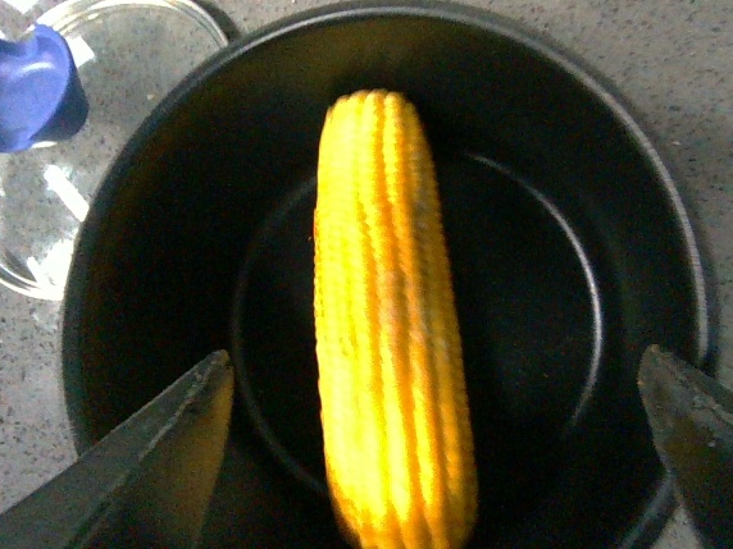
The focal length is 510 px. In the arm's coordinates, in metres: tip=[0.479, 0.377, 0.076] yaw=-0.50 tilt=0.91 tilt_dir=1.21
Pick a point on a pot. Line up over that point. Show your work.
Pot: pixel (576, 255)
Where the gripper would land: (449, 391)
Gap right in the image ~ 0.047 m
Gap up in the image ~ 0.052 m
Image right, in the arm's axes = (cos(yaw), sin(yaw)) = (cos(-0.50), sin(-0.50)) = (0.878, -0.479)
Image up, in the arm's axes = (-sin(yaw), cos(yaw)) = (0.479, 0.878)
Move = gap right * image right + gap up * image up = 0.047 * (0.878, -0.479) + 0.052 * (0.479, 0.878) = (0.066, 0.023) m
New position = tip + move = (0.479, 0.377) + (0.066, 0.023) = (0.545, 0.400) m
Length of the move = sqrt(0.066**2 + 0.023**2) = 0.070 m
Lined up to begin with (within 0.02 m)? 0.070 >= 0.02, so no
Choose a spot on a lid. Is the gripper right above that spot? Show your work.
Lid: pixel (137, 37)
Where the gripper would land: (449, 391)
Gap right in the image ~ -0.159 m
Gap up in the image ~ 0.181 m
Image right, in the arm's axes = (cos(yaw), sin(yaw)) = (cos(-0.50), sin(-0.50)) = (0.878, -0.479)
Image up, in the arm's axes = (-sin(yaw), cos(yaw)) = (0.479, 0.878)
Move = gap right * image right + gap up * image up = -0.159 * (0.878, -0.479) + 0.181 * (0.479, 0.878) = (-0.053, 0.235) m
New position = tip + move = (0.479, 0.377) + (-0.053, 0.235) = (0.426, 0.612) m
Length of the move = sqrt((-0.053)**2 + 0.235**2) = 0.241 m
Lined up (within 0.02 m)? 0.241 >= 0.02, so no
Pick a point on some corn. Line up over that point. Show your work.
Corn: pixel (401, 479)
Where the gripper would land: (449, 391)
Gap right in the image ~ -0.014 m
Gap up in the image ~ -0.025 m
Image right, in the arm's axes = (cos(yaw), sin(yaw)) = (cos(-0.50), sin(-0.50)) = (0.878, -0.479)
Image up, in the arm's axes = (-sin(yaw), cos(yaw)) = (0.479, 0.878)
Move = gap right * image right + gap up * image up = -0.014 * (0.878, -0.479) + (-0.025) * (0.479, 0.878) = (-0.024, -0.015) m
New position = tip + move = (0.479, 0.377) + (-0.024, -0.015) = (0.455, 0.362) m
Length of the move = sqrt((-0.024)**2 + (-0.015)**2) = 0.028 m
Lined up to begin with (within 0.02 m)? 0.028 >= 0.02, so no
